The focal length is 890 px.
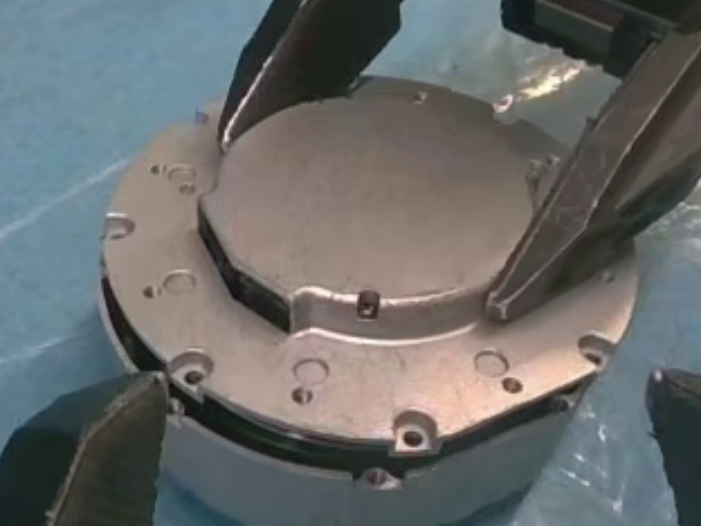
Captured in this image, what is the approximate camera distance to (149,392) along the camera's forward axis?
0.099m

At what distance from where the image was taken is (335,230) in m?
0.152

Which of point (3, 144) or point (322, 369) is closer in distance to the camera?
point (322, 369)

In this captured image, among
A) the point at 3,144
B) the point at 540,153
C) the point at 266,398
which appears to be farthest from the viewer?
the point at 3,144

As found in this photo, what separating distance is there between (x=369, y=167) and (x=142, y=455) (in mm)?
84

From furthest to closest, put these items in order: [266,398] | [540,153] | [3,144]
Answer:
[3,144], [540,153], [266,398]

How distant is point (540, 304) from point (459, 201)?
0.080ft

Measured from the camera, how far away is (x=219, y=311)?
146mm

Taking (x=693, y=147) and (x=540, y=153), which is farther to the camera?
(x=540, y=153)

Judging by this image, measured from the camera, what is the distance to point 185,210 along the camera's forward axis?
0.163 meters

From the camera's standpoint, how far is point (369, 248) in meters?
0.150

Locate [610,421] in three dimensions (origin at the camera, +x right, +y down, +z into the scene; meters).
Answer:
(0.055, 0.034, 0.188)

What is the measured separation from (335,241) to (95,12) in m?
0.158

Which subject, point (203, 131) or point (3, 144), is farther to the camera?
point (3, 144)

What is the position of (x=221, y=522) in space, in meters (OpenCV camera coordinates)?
(-0.024, 0.049, 0.162)

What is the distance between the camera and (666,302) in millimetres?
213

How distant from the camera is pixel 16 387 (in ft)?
0.578

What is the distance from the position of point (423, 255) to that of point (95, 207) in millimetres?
99

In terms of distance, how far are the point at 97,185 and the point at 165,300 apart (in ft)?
0.274

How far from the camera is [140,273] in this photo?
0.497ft

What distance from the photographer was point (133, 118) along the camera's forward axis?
0.238 meters

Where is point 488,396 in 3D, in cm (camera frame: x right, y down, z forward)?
(2.1, 2.1, 13.8)
